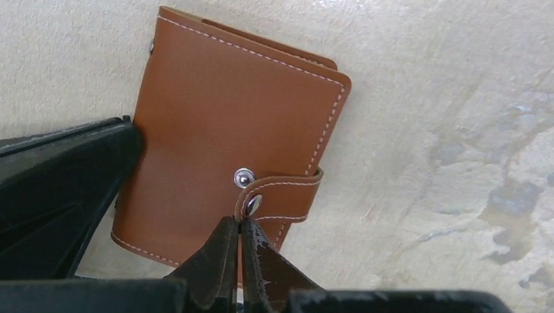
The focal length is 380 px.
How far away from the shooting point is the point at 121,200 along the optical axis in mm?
167

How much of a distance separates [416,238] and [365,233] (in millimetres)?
26

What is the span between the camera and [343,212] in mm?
189

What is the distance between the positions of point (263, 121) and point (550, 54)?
124 mm

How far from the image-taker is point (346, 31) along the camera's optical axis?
6.25 inches

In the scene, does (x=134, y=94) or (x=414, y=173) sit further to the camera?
(x=414, y=173)

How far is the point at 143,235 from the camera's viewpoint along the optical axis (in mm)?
169

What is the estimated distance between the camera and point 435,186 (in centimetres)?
18.8

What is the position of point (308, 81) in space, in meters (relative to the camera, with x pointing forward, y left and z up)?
(0.146, -0.012, 0.028)

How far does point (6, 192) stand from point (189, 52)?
0.079 m

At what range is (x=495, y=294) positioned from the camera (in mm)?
214

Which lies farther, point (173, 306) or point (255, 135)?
point (255, 135)

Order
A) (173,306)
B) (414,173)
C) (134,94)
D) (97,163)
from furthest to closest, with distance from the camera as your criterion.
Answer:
(414,173) → (134,94) → (97,163) → (173,306)

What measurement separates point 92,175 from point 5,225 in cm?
3.5

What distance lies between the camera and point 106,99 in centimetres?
16.1

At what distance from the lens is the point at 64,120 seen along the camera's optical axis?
0.162m

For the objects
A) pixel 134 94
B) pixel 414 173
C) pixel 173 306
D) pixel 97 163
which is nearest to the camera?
pixel 173 306

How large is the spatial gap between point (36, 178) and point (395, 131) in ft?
0.475

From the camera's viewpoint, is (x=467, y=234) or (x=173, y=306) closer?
(x=173, y=306)

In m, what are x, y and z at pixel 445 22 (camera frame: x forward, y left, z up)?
(0.161, -0.068, 0.054)

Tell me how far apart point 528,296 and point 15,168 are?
0.830 ft

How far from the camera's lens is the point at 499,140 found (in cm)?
18.2

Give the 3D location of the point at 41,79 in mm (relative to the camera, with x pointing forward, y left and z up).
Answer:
(155, 100, 33)
